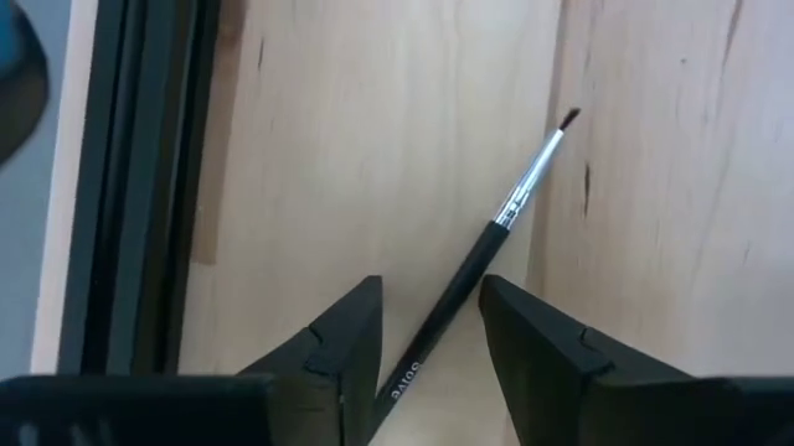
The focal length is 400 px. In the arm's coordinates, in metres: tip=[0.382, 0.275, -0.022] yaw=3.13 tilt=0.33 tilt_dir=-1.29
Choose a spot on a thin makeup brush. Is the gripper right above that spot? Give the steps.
Thin makeup brush: at (491, 238)
Where the gripper would land: (436, 296)
Offset right in the picture ~ 0.013 m
Offset up in the picture ~ 0.016 m
Picture right, in the arm's axes = (cos(yaw), sin(yaw)) = (cos(3.13), sin(3.13)) = (-1.000, 0.012)
Picture up, in the arm's axes = (-sin(yaw), cos(yaw)) = (-0.012, -1.000)
Move = offset right * picture right + offset up * picture up = 0.013 * (-1.000, 0.012) + 0.016 * (-0.012, -1.000) = (-0.013, -0.016) m
New position = tip + move = (0.382, 0.275) + (-0.013, -0.016) = (0.369, 0.259) m
Length of the move = sqrt((-0.013)**2 + (-0.016)**2) = 0.021 m
Lined up (within 0.02 m)? 0.021 >= 0.02, so no
